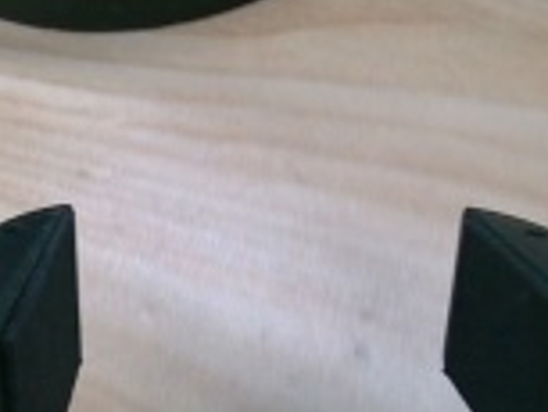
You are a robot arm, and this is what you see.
<question>Not the pixel distance, the real one: how far is point [98, 248] from point [8, 388]?</question>
<answer>88 millimeters</answer>
<question>Could you estimate how far point [402, 248] is from the camera?</question>
<answer>155 millimeters</answer>
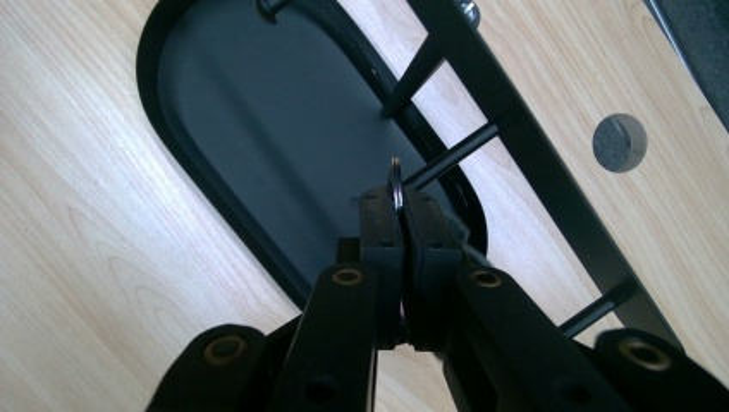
<question>Not the pixel distance, the real one: how far is point [666, 184] from point [253, 28]?</question>
<answer>365 millimeters</answer>
<question>Could you estimate how far point [624, 157] is from the camera?</question>
<answer>316 millimeters</answer>
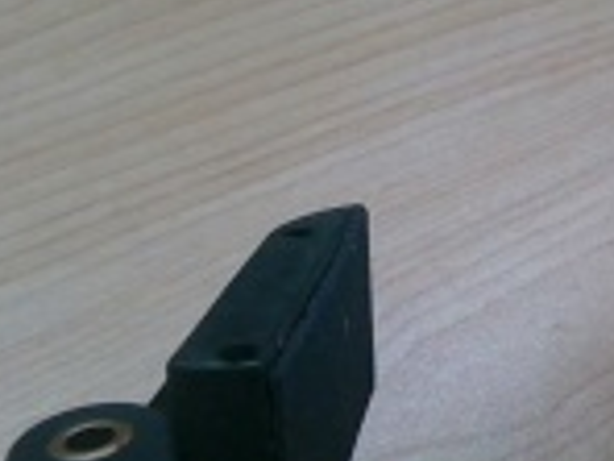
<question>Not the pixel distance, the real one: how far is point [516, 458] from point [549, 458]?</question>
<answer>5 millimeters</answer>
<question>Could you estimate how far point [221, 85] is from the camera?</question>
<answer>188 millimeters</answer>
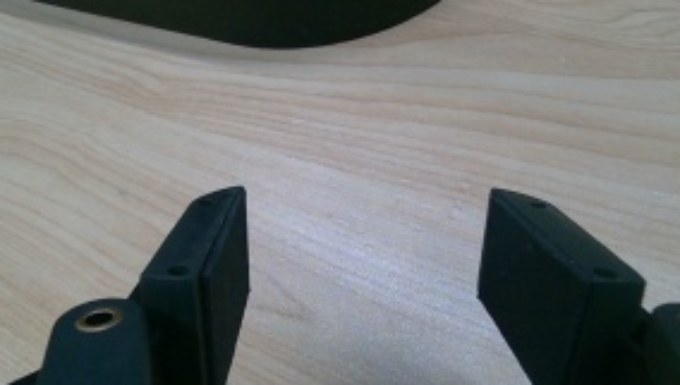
<question>Not the pixel distance, the real one: how far is point [367, 39] from point [235, 209]?</question>
<answer>138 millimeters</answer>
<question>Could you estimate how far point [221, 225] is from the camera?</question>
<answer>85 millimeters</answer>
